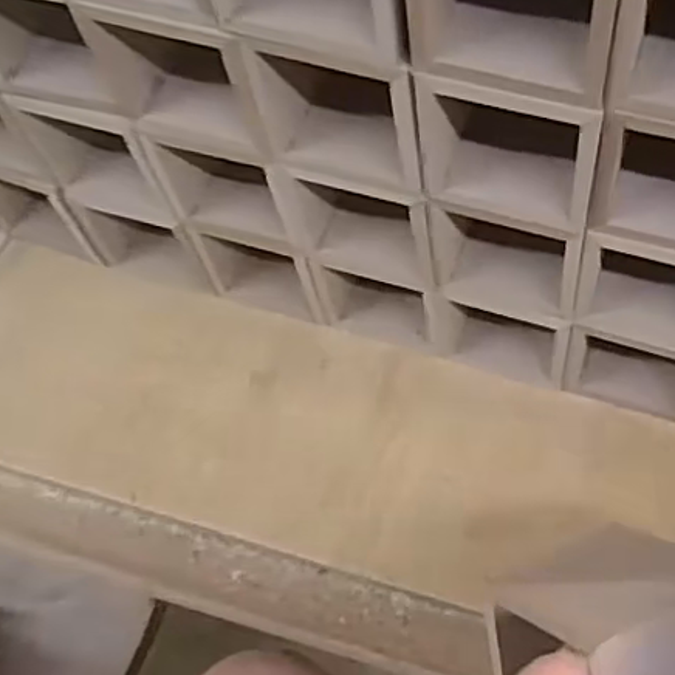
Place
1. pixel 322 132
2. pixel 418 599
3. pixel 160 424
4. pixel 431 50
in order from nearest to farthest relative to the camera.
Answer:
pixel 431 50
pixel 322 132
pixel 418 599
pixel 160 424

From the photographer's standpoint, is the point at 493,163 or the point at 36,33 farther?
the point at 36,33

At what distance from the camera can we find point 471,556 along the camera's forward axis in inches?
15.03

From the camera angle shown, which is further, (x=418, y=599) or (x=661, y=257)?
(x=418, y=599)

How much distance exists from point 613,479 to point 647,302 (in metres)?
0.083

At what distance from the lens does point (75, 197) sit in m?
0.439

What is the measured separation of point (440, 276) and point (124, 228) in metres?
0.180

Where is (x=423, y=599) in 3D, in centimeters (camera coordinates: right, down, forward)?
(3.8, 11.2, 37.7)

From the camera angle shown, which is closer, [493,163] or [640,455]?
[493,163]

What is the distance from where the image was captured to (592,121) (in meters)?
0.264

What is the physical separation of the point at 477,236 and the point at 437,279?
3.3 centimetres

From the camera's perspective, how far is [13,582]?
687 millimetres

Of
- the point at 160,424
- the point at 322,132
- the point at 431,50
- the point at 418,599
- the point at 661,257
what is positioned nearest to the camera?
the point at 431,50

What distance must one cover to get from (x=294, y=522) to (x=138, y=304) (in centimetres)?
14.6

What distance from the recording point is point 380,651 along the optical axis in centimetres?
38.2

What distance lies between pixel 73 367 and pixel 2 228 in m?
0.100

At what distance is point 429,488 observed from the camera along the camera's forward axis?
400 mm

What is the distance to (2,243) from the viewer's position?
1.677 feet

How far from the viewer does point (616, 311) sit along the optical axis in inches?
14.24

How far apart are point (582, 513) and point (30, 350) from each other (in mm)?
284

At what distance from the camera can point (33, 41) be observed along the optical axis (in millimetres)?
381

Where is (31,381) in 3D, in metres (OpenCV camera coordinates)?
(-0.146, 0.022, 0.467)

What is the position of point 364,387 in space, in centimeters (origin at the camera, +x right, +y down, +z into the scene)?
(1.5, 2.4, 42.8)
